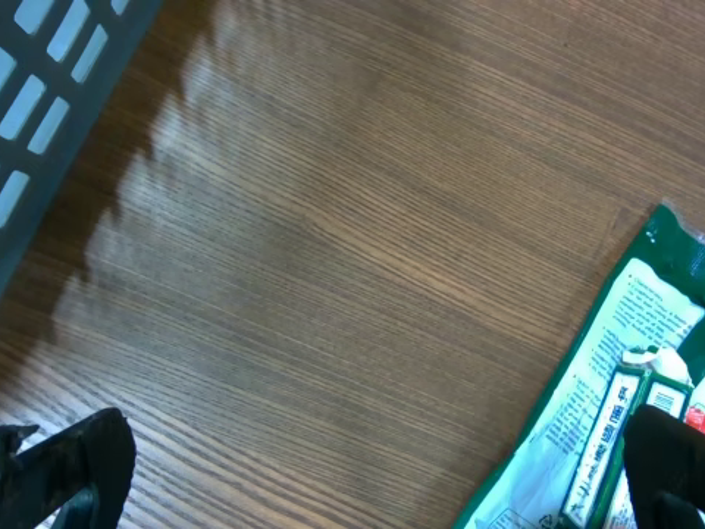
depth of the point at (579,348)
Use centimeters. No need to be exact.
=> 26 centimeters
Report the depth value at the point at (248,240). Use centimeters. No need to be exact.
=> 27 centimeters
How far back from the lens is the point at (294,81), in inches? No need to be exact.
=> 11 inches
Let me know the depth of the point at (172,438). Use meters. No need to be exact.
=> 0.26 meters
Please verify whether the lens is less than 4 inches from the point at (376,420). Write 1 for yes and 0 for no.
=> 0
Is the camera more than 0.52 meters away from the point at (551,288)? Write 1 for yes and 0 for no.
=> 0
